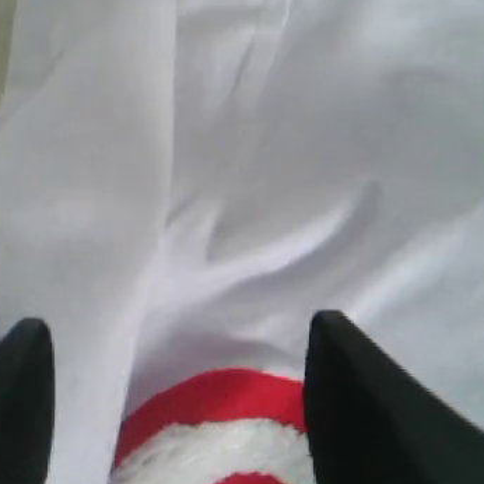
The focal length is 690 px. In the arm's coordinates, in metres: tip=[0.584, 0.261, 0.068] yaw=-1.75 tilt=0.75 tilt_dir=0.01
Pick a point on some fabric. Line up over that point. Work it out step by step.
Fabric: pixel (231, 146)
Where the gripper would land: (213, 395)
Error right in the picture ≈ 0.005 m
Error up in the picture ≈ 0.067 m
Picture right, in the arm's axes = (cos(yaw), sin(yaw)) = (cos(-1.75), sin(-1.75)) = (-0.178, -0.984)
Picture up, in the arm's axes = (-sin(yaw), cos(yaw)) = (0.984, -0.178)
Move = error right · picture right + error up · picture up = 0.005 · (-0.178, -0.984) + 0.067 · (0.984, -0.178) = (0.065, -0.017) m
Goal = tip + move = (0.584, 0.261) + (0.065, -0.017) = (0.649, 0.244) m
Length of the move = √(0.065² + (-0.017)²) = 0.067 m
Lined up before moving (within 0.02 m)? 0.067 ≥ 0.02, so no
